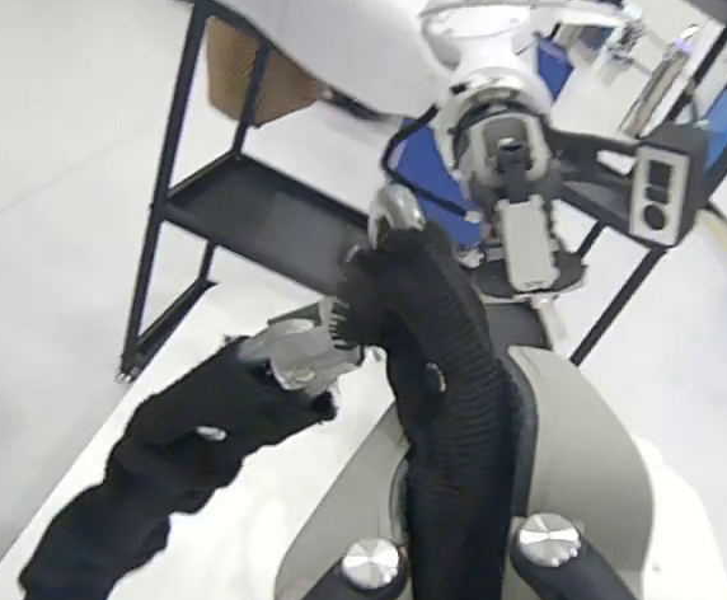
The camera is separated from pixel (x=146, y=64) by 273 centimeters.
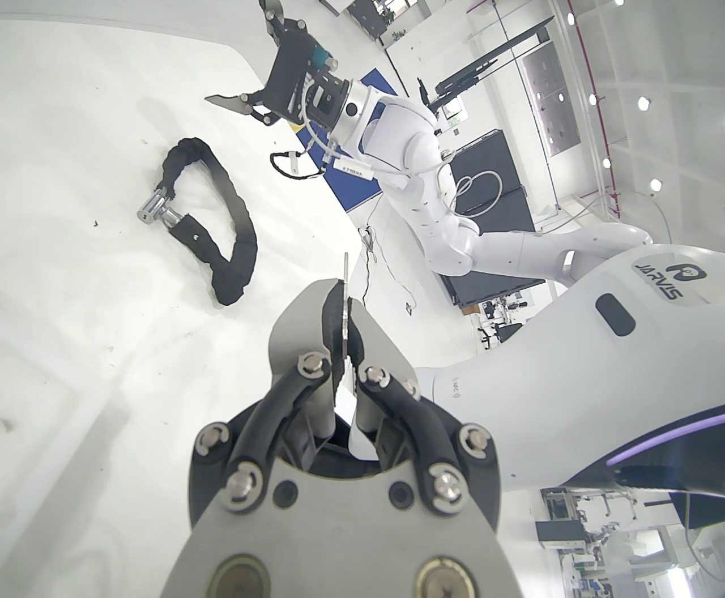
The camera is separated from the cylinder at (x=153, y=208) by 31 centimeters.
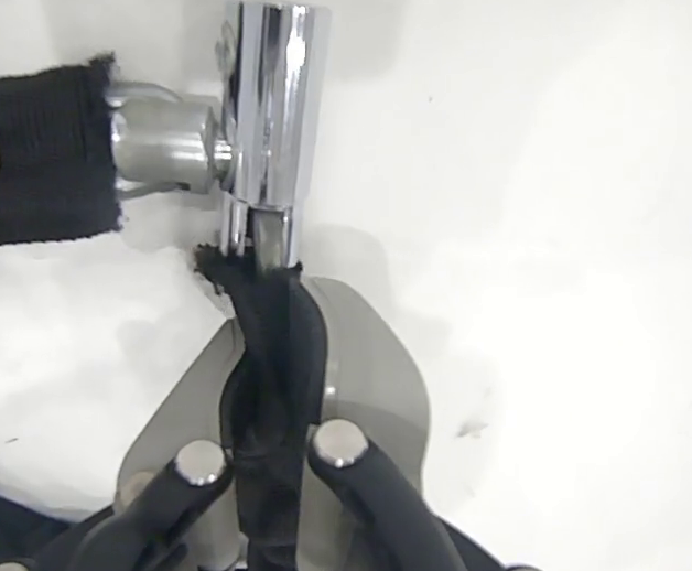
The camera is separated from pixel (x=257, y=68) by 9 centimeters.
